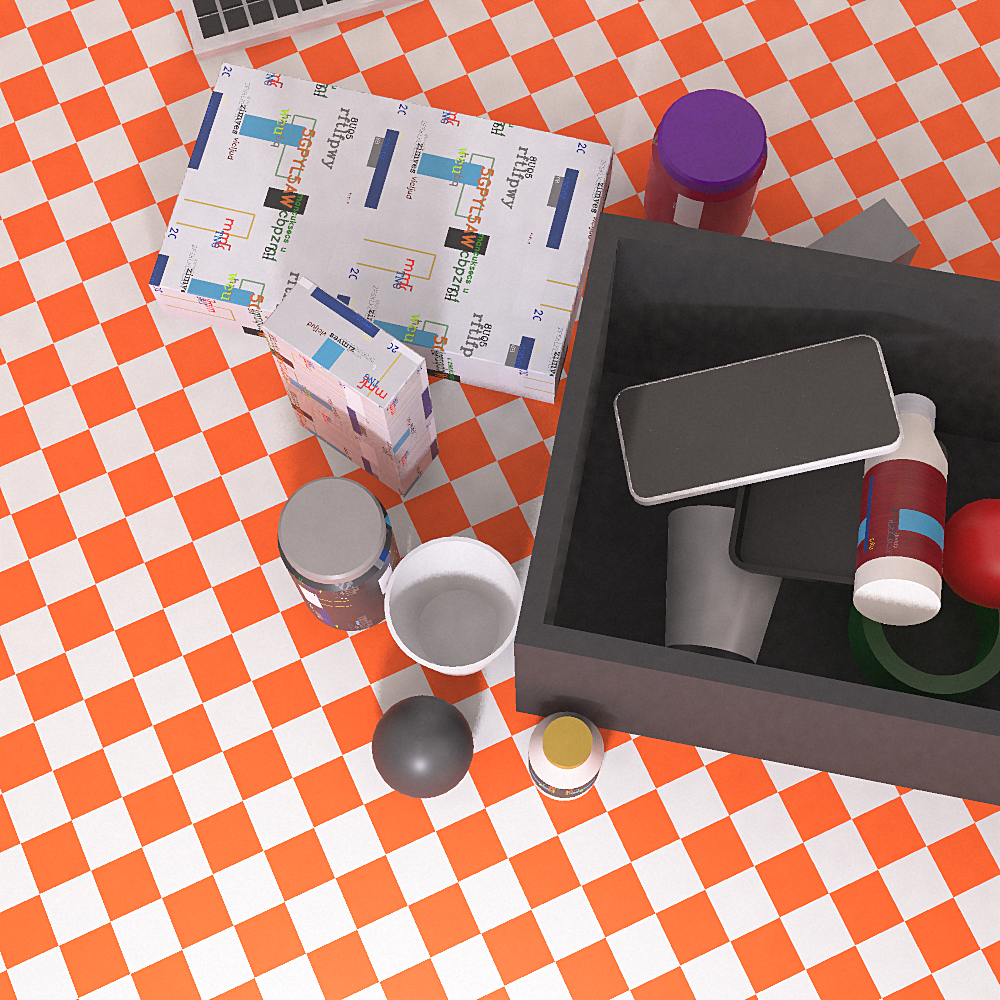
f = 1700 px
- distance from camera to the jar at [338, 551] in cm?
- About 101.7 centimeters.
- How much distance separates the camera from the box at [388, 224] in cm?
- About 117.1 centimeters.
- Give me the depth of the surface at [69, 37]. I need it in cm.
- About 127.9 centimeters.
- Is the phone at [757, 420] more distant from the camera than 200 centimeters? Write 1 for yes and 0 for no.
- 0
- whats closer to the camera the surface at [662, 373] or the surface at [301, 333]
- The surface at [301, 333].
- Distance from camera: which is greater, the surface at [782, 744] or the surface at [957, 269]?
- The surface at [957, 269].
